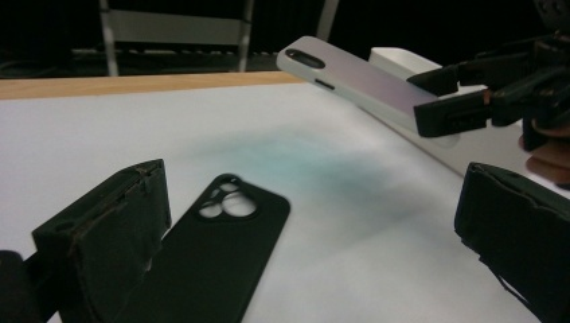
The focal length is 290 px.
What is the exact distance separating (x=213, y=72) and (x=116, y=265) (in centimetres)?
210.6

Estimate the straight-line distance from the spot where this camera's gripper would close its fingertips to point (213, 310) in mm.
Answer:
120

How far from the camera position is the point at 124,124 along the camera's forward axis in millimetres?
326

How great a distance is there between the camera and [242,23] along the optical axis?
175.0 centimetres

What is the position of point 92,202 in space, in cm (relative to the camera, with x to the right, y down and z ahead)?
(-4.3, 0.9, 6.4)

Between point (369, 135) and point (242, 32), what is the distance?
5.192 ft

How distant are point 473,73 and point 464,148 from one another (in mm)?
170

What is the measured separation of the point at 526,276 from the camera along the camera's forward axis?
6.9 cm

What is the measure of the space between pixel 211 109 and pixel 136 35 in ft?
4.728

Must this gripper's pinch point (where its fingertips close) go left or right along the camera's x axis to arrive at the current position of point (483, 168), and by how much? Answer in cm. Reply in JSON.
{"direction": "right", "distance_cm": 4.6}

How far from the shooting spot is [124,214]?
68mm

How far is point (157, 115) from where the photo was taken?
355 mm

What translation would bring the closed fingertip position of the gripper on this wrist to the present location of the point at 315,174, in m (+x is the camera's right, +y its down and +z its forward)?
(0.025, 0.006, 0.217)

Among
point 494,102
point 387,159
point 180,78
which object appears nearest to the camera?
point 494,102

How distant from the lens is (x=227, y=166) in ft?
1.009

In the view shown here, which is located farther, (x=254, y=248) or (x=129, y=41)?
(x=129, y=41)

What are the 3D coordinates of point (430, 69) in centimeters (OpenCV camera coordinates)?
(23.8, -15.1, 47.4)

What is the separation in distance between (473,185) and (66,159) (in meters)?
0.313

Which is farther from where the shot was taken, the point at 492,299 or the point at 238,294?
the point at 492,299

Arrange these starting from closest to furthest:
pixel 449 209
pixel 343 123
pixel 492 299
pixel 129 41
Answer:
pixel 492 299, pixel 449 209, pixel 343 123, pixel 129 41

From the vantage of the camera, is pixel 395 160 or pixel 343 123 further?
pixel 343 123

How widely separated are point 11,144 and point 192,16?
5.127ft

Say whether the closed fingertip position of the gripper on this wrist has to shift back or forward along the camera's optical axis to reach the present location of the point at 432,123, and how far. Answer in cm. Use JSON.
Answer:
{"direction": "forward", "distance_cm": 7.7}

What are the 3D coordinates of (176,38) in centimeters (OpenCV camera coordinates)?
(-60.9, -69.5, 163.4)

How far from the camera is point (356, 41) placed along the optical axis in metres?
1.435

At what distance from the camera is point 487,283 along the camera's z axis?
10.14 inches

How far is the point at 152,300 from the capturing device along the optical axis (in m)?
0.176
